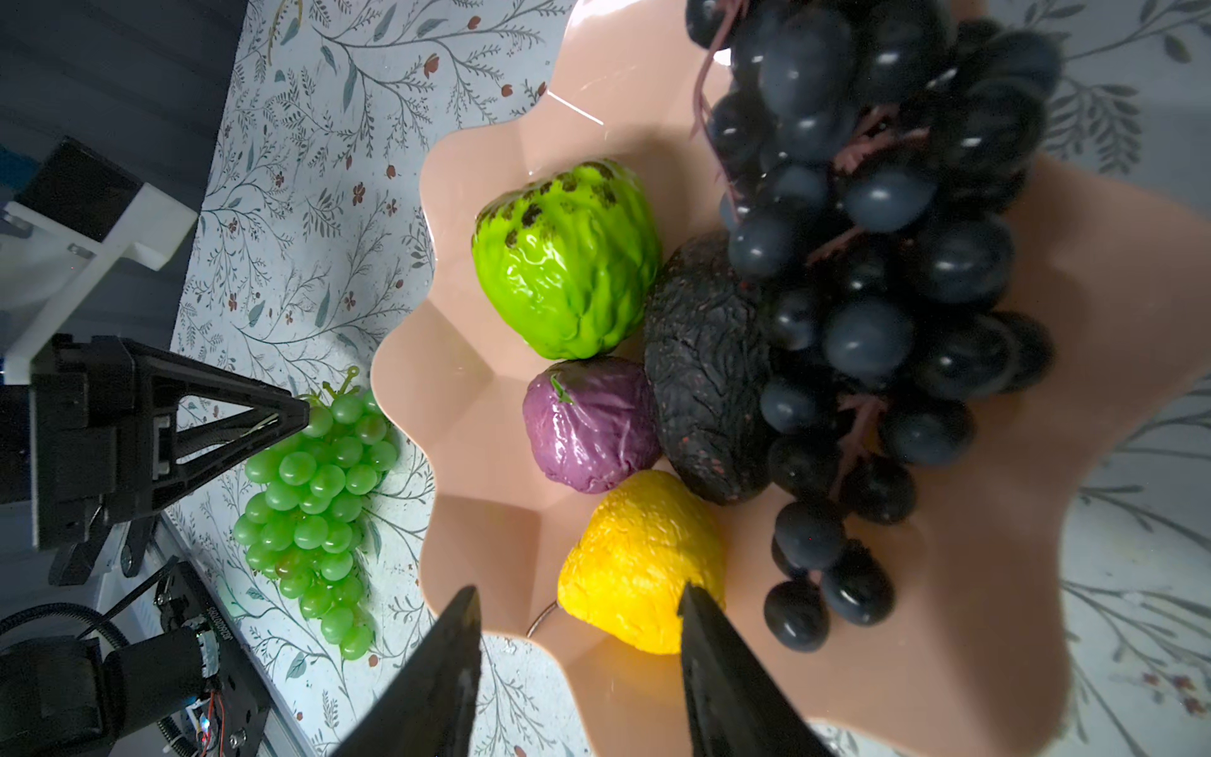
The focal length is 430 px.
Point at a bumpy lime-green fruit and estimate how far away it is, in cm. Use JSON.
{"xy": [567, 263], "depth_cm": 14.2}
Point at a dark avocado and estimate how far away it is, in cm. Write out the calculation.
Pixel: (700, 367)
Edge pixels: (648, 382), (770, 358)
Apparent size = √((770 - 648)² + (382 - 358)²) = 124 px
Physical size ≈ 4.1 cm
Distance from the camera = focal length · physical size / apparent size = 430 · 4.1 / 124 = 14.2 cm
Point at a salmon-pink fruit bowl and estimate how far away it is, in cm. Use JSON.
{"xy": [473, 367], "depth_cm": 20.9}
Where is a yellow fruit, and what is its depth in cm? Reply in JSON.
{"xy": [636, 557], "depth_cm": 13.1}
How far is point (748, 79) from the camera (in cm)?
10.4
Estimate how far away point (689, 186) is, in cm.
17.6
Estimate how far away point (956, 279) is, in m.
0.09
